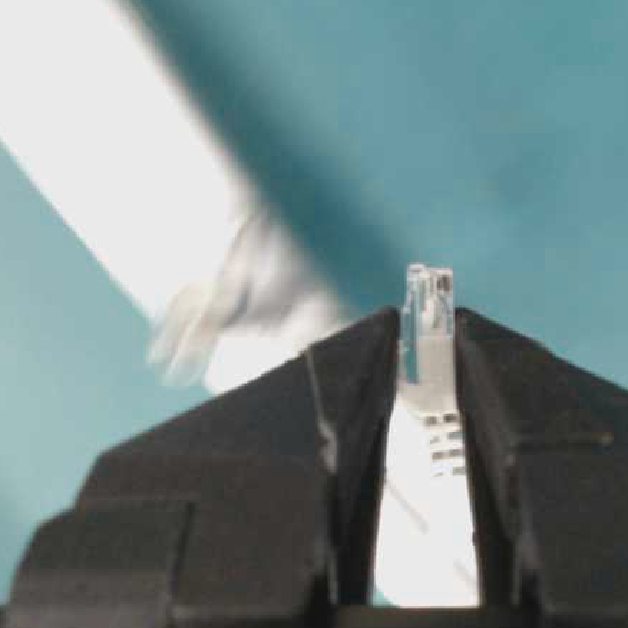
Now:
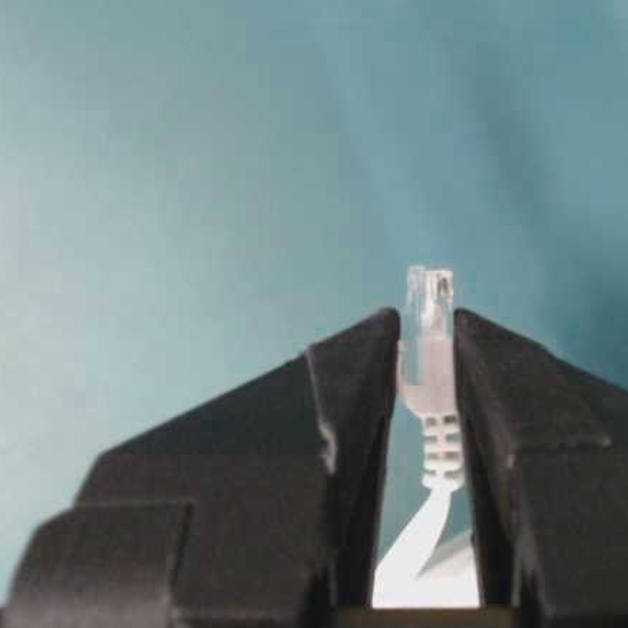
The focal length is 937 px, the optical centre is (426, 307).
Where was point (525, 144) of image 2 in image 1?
out of view
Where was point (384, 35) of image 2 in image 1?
out of view
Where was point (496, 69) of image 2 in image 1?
out of view
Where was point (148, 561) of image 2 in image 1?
on the gripper
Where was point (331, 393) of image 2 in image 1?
on the gripper
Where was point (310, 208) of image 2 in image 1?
out of view
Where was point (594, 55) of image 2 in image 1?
out of view
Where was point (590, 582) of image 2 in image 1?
on the gripper
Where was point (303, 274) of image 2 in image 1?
out of view
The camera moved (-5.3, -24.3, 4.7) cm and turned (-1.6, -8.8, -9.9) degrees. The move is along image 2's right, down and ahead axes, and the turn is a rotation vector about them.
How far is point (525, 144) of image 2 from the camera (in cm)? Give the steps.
Match in image 1: out of view, so can't triangulate
Estimated depth ≈ 20.2 cm
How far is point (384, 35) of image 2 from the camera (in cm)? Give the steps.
Match in image 1: out of view, so can't triangulate
Estimated depth ≈ 20.6 cm
